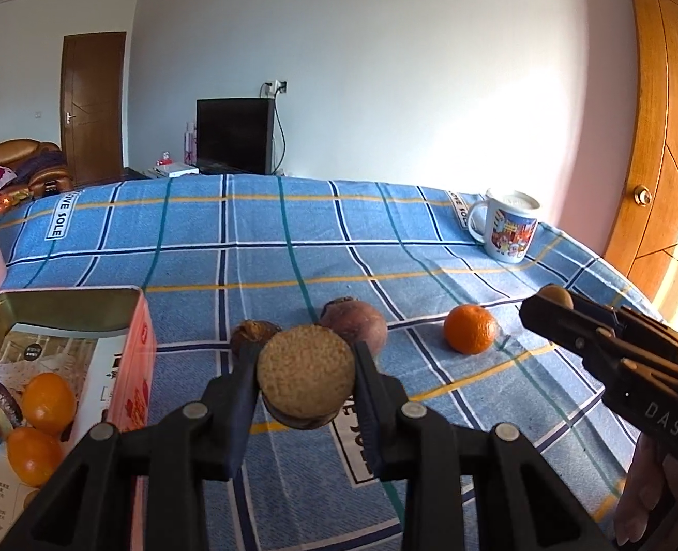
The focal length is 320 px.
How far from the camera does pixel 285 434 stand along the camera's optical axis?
0.539 ft

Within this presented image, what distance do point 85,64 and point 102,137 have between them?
107.4cm

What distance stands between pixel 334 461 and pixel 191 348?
0.131 meters

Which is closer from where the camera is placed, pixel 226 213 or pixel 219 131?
pixel 226 213

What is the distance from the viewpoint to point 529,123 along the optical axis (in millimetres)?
899

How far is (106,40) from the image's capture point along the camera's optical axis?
7.549 ft

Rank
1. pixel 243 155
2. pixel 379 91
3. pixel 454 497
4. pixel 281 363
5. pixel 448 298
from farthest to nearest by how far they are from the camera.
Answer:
pixel 243 155
pixel 379 91
pixel 448 298
pixel 281 363
pixel 454 497

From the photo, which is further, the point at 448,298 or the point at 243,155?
the point at 243,155

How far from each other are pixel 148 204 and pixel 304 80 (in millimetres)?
1419

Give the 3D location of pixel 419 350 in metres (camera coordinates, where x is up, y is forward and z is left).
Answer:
(-0.061, 0.249, -0.067)

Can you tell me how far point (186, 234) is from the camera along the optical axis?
1.114 feet

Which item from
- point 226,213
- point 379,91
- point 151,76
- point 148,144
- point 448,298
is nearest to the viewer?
point 448,298

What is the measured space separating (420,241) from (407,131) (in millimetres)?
969

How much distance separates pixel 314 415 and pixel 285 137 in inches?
68.90

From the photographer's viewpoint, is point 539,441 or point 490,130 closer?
point 539,441

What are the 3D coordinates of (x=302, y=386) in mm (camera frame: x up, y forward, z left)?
(-36, 98, 11)

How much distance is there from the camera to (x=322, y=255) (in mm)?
369

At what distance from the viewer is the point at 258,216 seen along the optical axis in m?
0.384

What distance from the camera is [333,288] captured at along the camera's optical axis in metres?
0.311

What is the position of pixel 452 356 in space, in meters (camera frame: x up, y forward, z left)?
(-0.067, 0.247, -0.096)

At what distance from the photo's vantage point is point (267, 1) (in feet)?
4.363

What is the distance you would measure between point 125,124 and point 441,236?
174.27 inches

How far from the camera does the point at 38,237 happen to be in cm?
26.8
